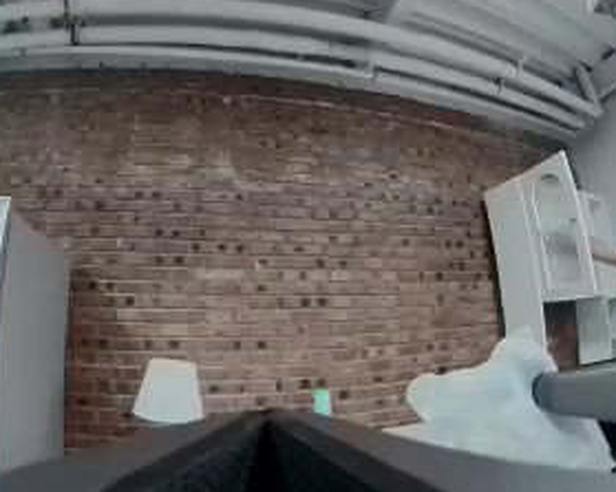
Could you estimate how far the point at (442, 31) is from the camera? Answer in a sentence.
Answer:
The distance from the camera to the point at (442, 31) comes out to 1.90 m.
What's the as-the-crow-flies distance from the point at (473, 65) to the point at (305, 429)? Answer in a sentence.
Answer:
A string stretched from the point at (473, 65) to the point at (305, 429) would measure 2.13 m.
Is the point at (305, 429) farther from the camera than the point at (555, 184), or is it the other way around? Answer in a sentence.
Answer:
Of the pair the point at (305, 429) and the point at (555, 184), the one farther out is the point at (555, 184).
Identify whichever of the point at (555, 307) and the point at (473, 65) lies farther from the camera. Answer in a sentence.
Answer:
Depth comparison of the point at (555, 307) and the point at (473, 65): the farther is the point at (555, 307).
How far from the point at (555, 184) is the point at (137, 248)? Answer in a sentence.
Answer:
Measured in 3D, the distance from the point at (137, 248) to the point at (555, 184) is 2.03 m.
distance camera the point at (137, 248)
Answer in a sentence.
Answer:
The camera sees the point at (137, 248) at a depth of 1.28 m.
